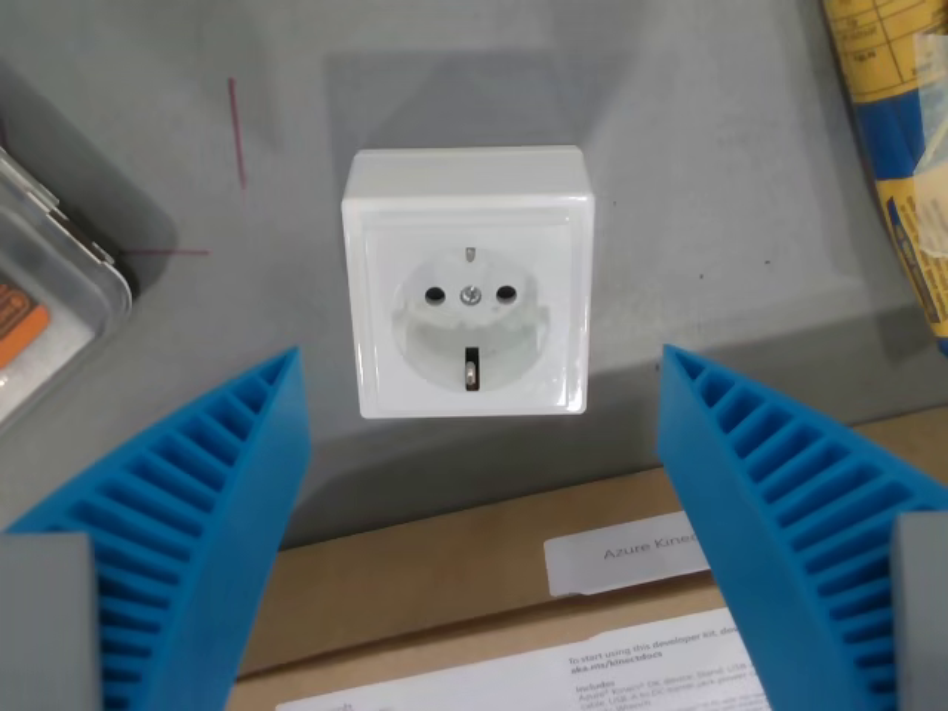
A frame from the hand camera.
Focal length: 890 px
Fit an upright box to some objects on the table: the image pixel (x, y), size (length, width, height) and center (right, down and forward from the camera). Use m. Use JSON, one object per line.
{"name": "white power socket", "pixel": [470, 268], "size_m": [0.061, 0.059, 0.050], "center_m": [-0.001, -0.022, 0.245]}

